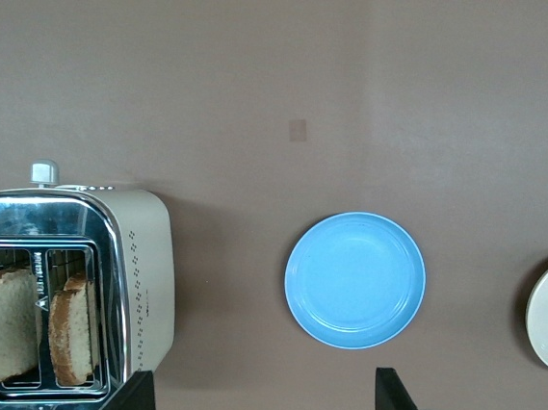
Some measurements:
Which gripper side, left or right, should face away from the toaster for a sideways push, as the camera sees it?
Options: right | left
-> right
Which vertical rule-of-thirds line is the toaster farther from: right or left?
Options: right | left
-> right
